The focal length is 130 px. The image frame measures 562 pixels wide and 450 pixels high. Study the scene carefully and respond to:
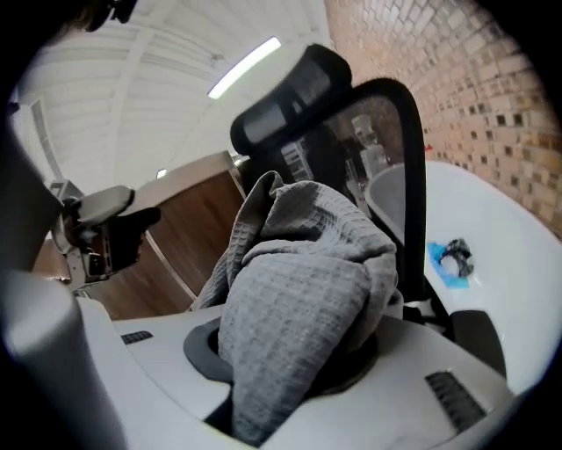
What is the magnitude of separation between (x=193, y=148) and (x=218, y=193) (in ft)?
13.147

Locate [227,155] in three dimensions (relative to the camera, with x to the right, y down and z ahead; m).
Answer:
(-0.207, -0.263, 0.431)

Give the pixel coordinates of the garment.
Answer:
[299,289]

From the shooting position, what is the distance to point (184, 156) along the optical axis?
10.043 ft

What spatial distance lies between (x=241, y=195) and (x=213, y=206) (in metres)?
0.110

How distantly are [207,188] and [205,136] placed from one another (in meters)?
3.764

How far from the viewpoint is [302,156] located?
308 mm

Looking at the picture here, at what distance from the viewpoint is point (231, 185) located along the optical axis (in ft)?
1.473

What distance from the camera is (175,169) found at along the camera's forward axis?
0.329m

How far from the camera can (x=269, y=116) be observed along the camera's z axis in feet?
0.945

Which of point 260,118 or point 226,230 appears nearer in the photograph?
point 260,118

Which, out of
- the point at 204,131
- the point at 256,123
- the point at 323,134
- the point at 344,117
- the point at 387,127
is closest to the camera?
the point at 387,127

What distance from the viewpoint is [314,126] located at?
0.261 m

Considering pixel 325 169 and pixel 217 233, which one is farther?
pixel 217 233

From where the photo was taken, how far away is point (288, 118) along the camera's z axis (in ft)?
0.891

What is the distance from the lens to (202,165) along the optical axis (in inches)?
15.07

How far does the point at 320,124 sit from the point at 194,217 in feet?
1.465

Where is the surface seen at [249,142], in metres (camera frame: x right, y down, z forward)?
(-0.100, -0.244, 0.341)
